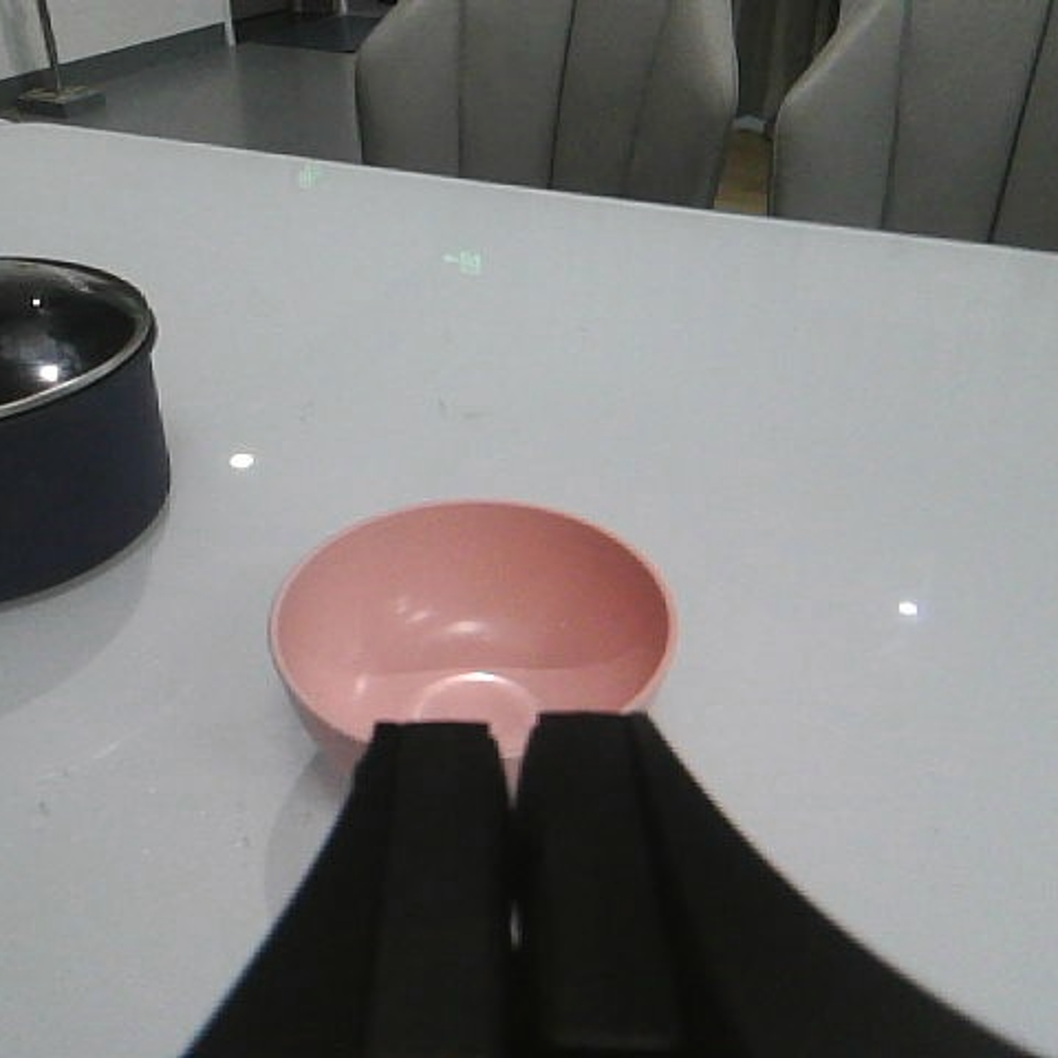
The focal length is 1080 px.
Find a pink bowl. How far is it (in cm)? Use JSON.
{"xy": [501, 616], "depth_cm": 42.3}
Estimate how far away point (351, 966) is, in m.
0.079
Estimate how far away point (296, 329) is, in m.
0.695
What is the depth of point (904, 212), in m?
1.214
